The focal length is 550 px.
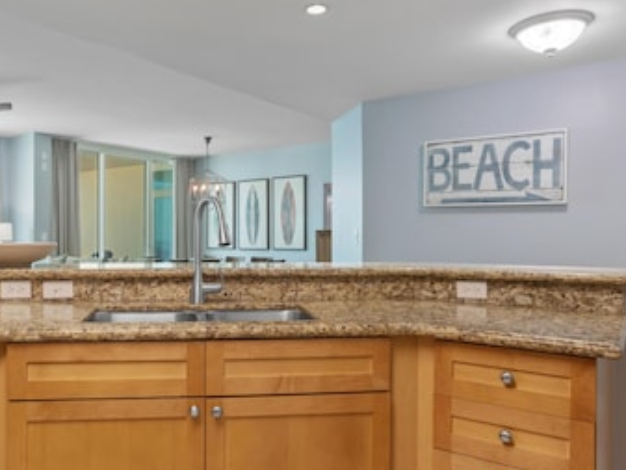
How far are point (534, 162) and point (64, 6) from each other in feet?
10.6

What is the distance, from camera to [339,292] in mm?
2221

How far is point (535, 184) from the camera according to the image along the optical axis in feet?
13.6

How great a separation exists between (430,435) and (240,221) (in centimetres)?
731

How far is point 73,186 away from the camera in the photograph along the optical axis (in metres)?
7.21

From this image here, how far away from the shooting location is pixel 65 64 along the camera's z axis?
4026 mm

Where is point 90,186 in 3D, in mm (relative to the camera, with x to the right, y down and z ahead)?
(-3384, -732, 7887)

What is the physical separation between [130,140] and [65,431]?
262 inches

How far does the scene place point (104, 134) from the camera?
697 cm

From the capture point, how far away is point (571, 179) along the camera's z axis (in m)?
4.06

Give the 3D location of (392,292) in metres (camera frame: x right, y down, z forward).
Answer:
(0.30, 0.23, 2.27)

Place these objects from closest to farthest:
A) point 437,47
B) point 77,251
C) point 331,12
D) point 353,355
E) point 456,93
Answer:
point 353,355, point 331,12, point 437,47, point 456,93, point 77,251

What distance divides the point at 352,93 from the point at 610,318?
10.3 feet

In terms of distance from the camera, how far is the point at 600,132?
3965mm

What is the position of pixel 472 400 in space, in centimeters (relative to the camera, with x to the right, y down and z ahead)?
(42, 45, 155)

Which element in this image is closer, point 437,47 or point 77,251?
point 437,47

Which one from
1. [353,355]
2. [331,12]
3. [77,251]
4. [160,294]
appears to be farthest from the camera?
[77,251]

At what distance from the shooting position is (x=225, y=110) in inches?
227

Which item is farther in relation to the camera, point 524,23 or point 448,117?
point 448,117

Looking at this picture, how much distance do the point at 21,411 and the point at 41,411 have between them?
0.05 m

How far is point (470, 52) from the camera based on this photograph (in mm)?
3655

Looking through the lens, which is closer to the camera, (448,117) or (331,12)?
(331,12)

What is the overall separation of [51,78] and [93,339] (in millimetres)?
3818
